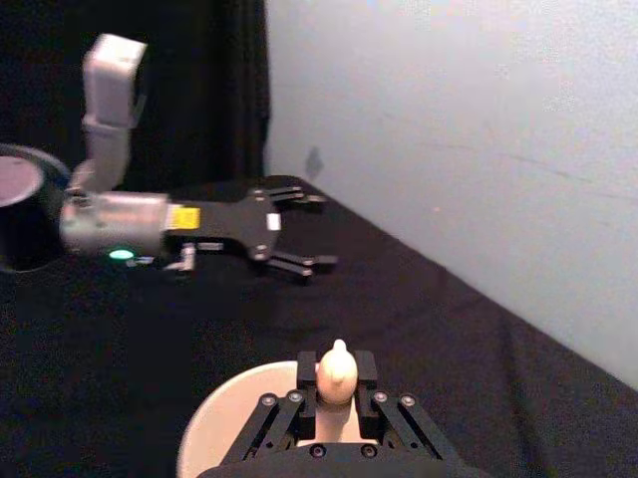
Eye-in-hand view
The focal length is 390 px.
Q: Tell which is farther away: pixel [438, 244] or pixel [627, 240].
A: Pixel [438, 244] lies farther out.
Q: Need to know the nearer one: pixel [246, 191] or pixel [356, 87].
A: That's pixel [356, 87].
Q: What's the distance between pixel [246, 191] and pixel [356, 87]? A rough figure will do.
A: I'd say 0.29m.
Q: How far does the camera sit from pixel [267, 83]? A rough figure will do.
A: The depth is 0.90m.
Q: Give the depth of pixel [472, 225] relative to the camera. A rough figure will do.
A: I'd say 0.51m.
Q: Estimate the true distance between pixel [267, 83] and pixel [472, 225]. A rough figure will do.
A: My estimate is 0.60m.
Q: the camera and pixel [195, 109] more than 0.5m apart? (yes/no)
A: Yes
